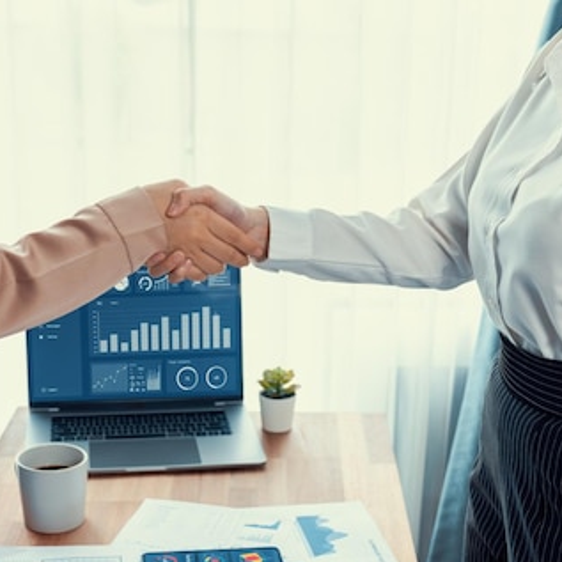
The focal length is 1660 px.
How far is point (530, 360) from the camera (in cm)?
184.0
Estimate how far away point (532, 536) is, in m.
1.82
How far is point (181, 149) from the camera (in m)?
2.85
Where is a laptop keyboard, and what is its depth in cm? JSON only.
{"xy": [140, 426], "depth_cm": 235.7}
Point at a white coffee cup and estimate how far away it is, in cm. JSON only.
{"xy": [52, 486], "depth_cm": 201.9}
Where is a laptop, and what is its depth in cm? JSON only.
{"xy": [146, 378], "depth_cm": 240.8}
